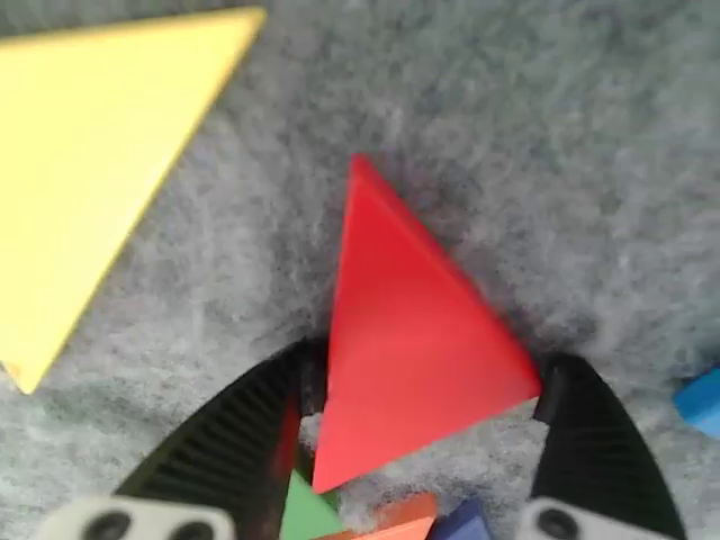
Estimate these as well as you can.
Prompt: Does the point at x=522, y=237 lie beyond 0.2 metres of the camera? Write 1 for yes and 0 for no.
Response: 0

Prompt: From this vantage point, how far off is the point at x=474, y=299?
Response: 0.107 metres

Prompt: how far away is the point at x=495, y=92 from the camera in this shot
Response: 0.083 metres

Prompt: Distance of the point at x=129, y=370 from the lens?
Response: 0.129 metres

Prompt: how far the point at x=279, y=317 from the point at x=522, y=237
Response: 0.055 metres

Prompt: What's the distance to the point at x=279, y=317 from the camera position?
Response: 0.115 metres

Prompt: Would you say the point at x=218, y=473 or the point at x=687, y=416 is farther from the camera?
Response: The point at x=687, y=416

